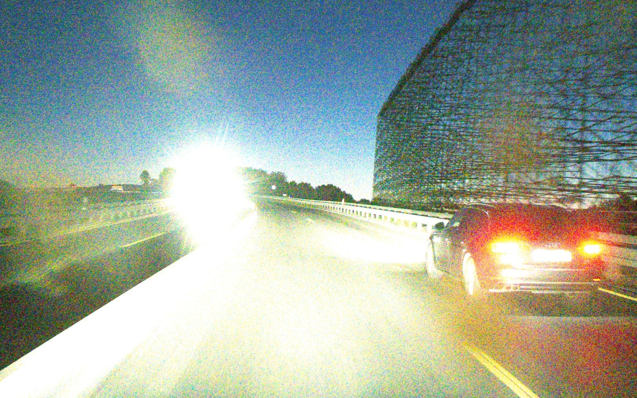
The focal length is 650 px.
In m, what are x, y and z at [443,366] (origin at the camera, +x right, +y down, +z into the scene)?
(1.14, 1.45, 5.97)

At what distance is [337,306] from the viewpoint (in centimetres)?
897

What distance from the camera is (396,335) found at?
7.15 metres

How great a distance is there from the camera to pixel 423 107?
64.3m

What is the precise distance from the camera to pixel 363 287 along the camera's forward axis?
430 inches

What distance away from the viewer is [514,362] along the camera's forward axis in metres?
6.09

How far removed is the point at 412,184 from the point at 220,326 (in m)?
61.8

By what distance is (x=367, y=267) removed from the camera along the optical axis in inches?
554

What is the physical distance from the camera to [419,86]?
66.5 metres

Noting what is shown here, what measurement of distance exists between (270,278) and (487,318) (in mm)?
4571

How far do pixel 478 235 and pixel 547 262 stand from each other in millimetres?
1641

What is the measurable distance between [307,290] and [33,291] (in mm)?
4235

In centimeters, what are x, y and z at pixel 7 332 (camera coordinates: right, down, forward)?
(-336, 138, 696)

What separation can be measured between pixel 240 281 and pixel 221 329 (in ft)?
13.8

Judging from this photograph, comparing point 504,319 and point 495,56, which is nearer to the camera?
point 504,319

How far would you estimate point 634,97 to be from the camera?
27.9 m

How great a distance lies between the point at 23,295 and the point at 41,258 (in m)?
6.00

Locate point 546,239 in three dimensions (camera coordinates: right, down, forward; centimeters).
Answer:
(283, 49, 811)

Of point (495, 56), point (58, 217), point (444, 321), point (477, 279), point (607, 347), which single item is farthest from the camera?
point (495, 56)

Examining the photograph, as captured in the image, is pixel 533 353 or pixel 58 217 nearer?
pixel 533 353

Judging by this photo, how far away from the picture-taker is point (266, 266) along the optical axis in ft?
45.2

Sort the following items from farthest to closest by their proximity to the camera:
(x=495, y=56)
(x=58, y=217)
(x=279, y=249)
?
(x=495, y=56) → (x=58, y=217) → (x=279, y=249)

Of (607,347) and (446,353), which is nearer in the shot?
(446,353)
